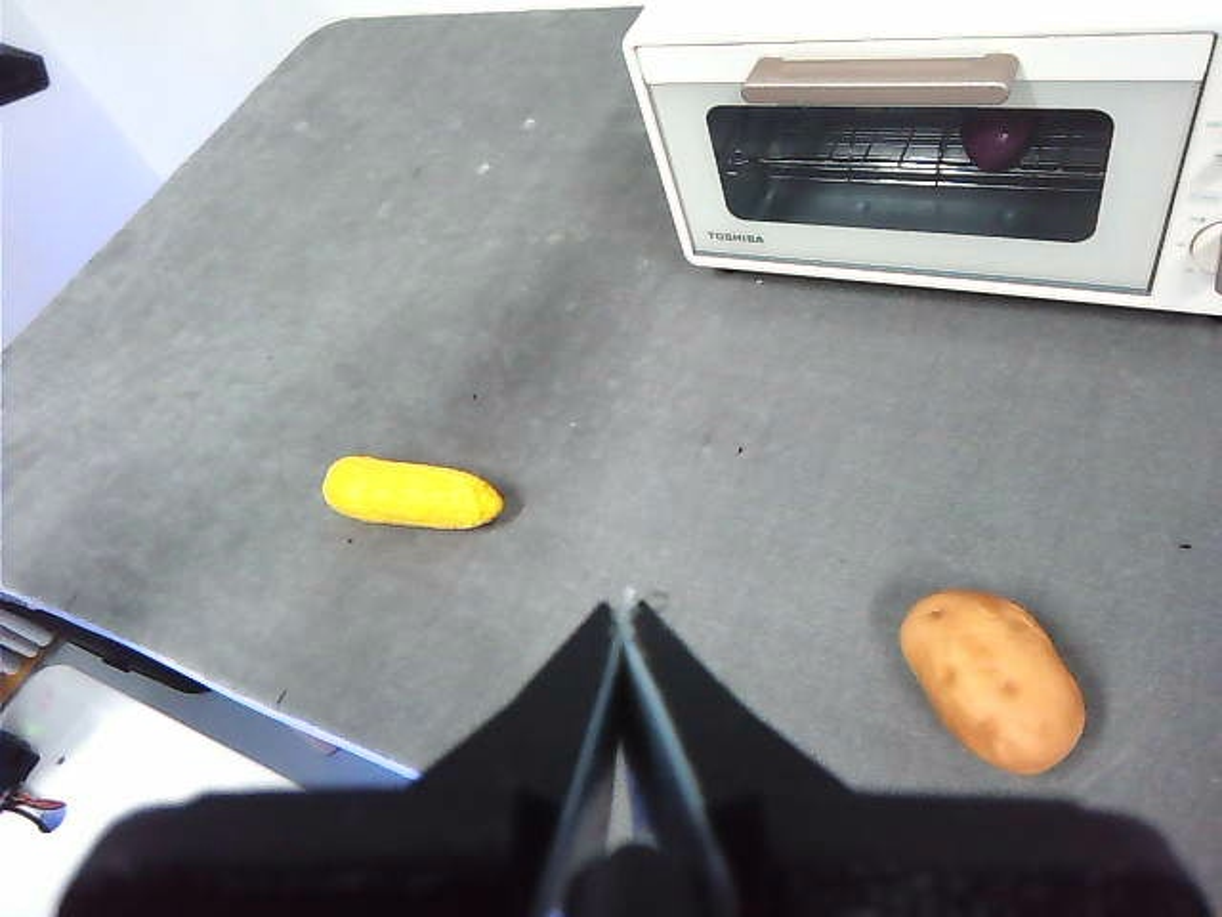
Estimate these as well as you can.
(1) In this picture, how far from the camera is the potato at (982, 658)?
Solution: 0.387 m.
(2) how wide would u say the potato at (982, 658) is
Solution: The potato at (982, 658): about 0.060 m.
